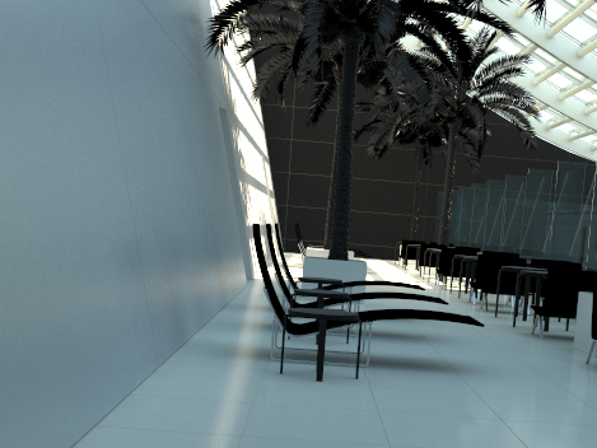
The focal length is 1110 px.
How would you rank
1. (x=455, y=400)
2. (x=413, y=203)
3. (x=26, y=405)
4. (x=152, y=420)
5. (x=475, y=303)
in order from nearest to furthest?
(x=26, y=405) → (x=152, y=420) → (x=455, y=400) → (x=475, y=303) → (x=413, y=203)

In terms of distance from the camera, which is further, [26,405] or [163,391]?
[163,391]

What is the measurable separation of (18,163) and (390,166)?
3742 centimetres

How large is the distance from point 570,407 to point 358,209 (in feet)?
114

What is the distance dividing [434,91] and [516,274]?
14.5 meters

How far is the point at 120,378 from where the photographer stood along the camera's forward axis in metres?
7.02

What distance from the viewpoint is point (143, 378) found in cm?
783

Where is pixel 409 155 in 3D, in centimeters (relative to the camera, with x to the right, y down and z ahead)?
(422, -254, 4256)

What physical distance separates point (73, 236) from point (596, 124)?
31.6m

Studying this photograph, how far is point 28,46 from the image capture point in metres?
6.16

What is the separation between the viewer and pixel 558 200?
2014 centimetres

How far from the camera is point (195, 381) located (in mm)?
8011

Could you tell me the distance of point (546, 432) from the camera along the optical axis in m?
6.82

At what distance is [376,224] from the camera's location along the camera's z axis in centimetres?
4255

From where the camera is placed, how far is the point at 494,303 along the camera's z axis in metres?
19.9

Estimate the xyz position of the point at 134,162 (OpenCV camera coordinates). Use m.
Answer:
(-1.30, -0.47, 9.14)

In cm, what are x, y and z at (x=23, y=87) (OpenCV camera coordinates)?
(-138, -67, 588)

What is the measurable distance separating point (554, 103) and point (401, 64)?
15.2 meters

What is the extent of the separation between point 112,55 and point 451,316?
3.64 meters

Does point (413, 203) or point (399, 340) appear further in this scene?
point (413, 203)

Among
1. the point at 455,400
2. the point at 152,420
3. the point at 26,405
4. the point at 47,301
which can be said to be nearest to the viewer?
the point at 26,405

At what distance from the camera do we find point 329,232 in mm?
23724

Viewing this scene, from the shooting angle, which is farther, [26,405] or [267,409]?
[267,409]
